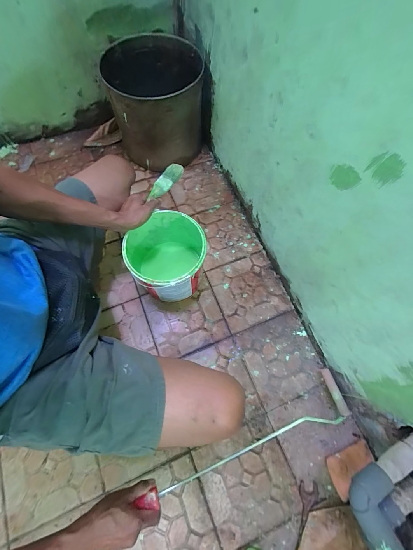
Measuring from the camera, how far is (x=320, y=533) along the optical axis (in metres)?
0.505

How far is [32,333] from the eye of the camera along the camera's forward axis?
0.995ft

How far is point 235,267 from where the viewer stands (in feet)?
2.366

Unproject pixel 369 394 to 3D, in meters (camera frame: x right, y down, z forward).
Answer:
(0.346, 0.253, 0.504)

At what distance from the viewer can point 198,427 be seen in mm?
349

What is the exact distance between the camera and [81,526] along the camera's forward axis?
355mm

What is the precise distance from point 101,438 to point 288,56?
0.682 meters

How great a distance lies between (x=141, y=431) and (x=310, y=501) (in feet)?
1.526

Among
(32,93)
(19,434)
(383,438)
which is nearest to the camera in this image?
(19,434)

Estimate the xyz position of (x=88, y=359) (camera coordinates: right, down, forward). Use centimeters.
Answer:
(-18.6, 13.4, 37.3)

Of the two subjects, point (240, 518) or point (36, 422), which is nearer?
point (36, 422)

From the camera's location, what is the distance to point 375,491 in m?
0.377

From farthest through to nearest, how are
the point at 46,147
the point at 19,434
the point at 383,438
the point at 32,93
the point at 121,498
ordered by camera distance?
the point at 46,147, the point at 32,93, the point at 383,438, the point at 121,498, the point at 19,434

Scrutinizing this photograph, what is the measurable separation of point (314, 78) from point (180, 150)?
1.721 feet

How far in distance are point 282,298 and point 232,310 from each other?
0.151 metres

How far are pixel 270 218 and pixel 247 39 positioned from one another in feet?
1.240

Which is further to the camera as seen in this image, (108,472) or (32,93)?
(32,93)

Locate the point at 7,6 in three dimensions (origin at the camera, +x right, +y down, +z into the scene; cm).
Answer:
(-51.5, -69.7, 61.6)

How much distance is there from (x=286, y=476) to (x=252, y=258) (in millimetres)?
548

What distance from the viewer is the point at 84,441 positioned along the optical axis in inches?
12.98

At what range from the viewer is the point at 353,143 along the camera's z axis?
34.6 centimetres

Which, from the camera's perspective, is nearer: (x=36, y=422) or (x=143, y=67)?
(x=36, y=422)

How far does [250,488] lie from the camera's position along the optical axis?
1.748 ft
